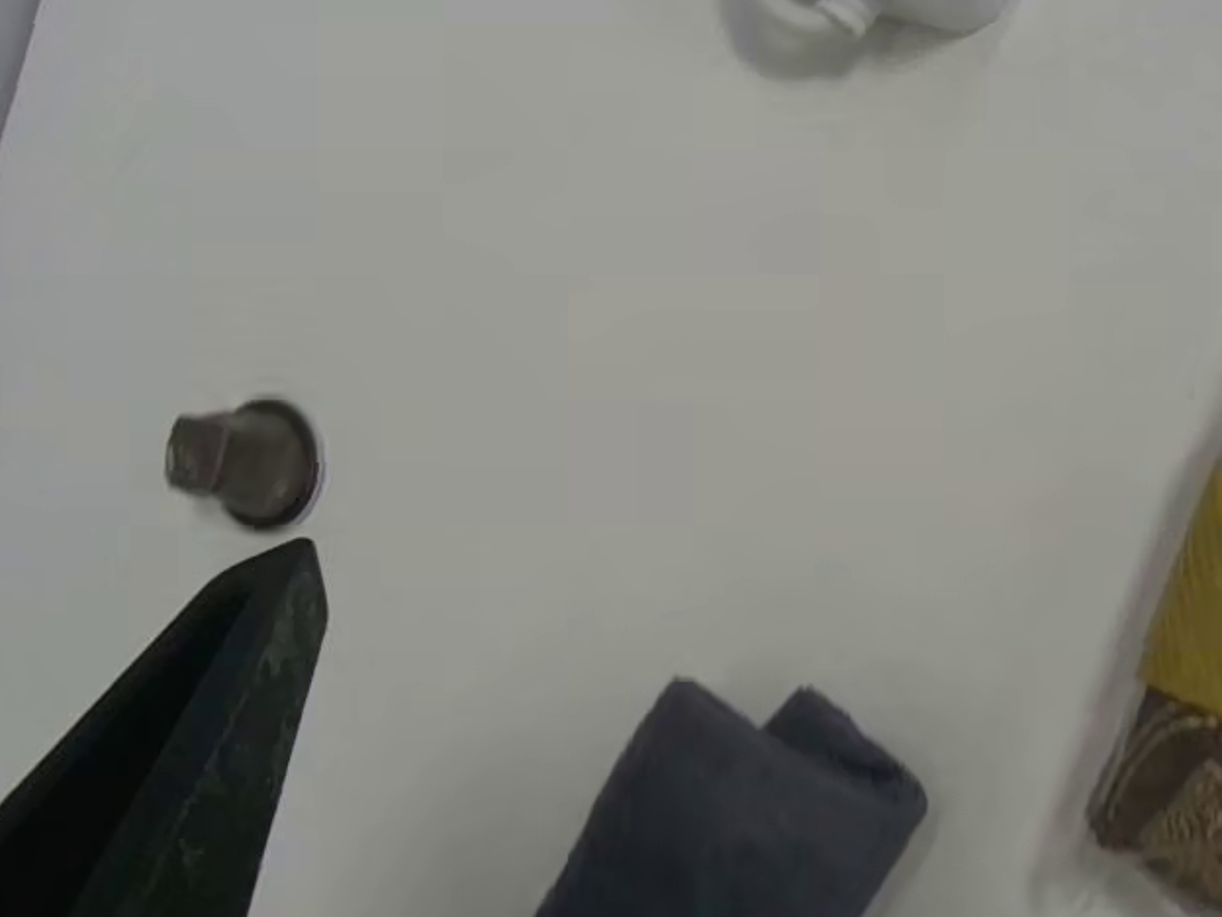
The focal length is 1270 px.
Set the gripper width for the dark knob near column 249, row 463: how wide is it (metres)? 0.038 metres
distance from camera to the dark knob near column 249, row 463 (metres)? 0.322 metres
